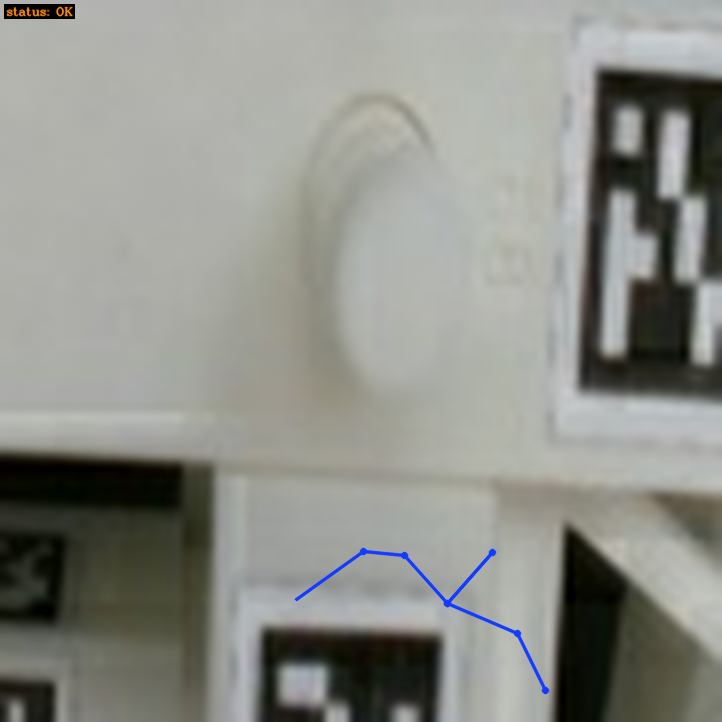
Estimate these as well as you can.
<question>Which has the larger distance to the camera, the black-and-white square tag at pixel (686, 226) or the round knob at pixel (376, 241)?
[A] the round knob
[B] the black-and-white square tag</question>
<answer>[B] the black-and-white square tag</answer>
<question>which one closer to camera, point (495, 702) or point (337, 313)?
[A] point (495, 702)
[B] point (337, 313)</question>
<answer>[B] point (337, 313)</answer>
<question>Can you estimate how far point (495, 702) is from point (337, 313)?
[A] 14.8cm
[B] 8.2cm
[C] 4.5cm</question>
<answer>[C] 4.5cm</answer>
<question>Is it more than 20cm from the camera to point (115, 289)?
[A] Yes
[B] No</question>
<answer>[B] No</answer>
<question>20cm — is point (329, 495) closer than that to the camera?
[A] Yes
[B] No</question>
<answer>[A] Yes</answer>
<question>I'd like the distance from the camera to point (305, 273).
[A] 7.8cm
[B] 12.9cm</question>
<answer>[B] 12.9cm</answer>
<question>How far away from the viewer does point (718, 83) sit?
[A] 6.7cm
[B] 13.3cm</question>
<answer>[B] 13.3cm</answer>
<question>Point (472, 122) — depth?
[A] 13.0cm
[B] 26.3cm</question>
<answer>[A] 13.0cm</answer>
